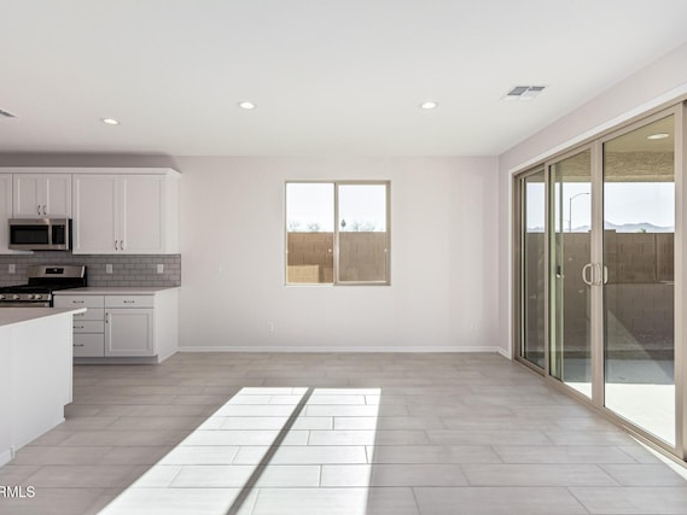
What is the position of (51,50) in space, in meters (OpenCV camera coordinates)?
(-1.80, -1.28, 2.66)

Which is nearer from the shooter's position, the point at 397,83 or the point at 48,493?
the point at 48,493

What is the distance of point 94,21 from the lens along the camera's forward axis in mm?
2330

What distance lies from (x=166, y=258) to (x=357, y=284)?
248cm

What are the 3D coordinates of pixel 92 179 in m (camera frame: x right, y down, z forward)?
(-2.99, -0.93, 5.15)

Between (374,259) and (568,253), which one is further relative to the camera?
(374,259)

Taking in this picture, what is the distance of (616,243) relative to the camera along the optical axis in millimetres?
3321

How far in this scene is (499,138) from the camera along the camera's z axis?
15.6ft

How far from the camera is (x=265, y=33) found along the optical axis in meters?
2.48

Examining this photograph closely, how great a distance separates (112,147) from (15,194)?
4.26ft

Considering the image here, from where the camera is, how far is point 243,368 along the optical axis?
15.8 ft

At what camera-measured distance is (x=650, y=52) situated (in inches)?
107

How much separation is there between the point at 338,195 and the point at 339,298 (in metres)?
1.34

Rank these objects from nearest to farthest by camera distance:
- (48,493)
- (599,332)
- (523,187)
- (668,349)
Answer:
(48,493), (668,349), (599,332), (523,187)

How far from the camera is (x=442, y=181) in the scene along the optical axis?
18.5ft

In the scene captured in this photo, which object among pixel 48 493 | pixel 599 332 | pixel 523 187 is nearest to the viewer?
pixel 48 493

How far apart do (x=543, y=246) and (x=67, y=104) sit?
15.1 ft

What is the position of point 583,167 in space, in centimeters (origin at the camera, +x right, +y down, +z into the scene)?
(205, -77, 376)

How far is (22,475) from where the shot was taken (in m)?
2.47

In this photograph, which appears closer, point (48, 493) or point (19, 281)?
point (48, 493)

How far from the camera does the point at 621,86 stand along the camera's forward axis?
318cm

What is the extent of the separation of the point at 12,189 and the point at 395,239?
15.3ft

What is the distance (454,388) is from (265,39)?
3324 millimetres
